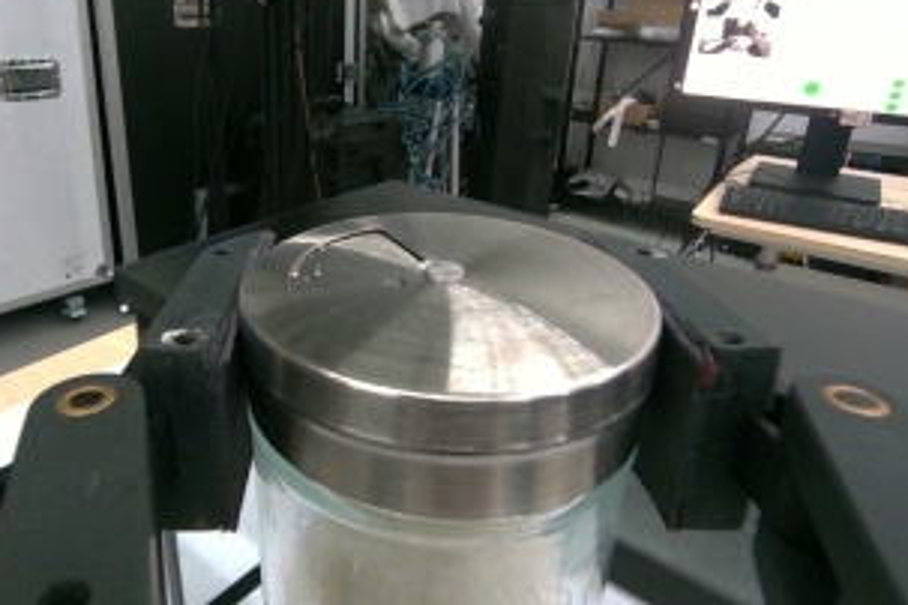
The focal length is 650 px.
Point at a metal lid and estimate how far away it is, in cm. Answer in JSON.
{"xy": [451, 330], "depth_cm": 7.3}
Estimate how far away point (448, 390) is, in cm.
6.3
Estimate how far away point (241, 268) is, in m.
0.091
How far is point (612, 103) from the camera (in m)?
2.987
